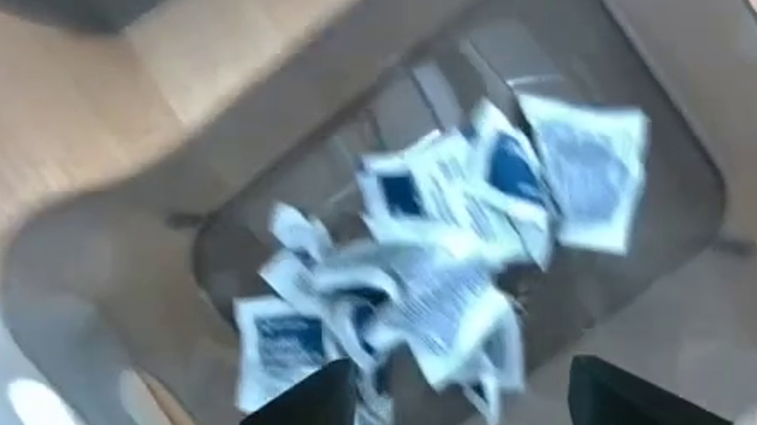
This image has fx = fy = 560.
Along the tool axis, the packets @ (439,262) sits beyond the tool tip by 8.3 centimeters.
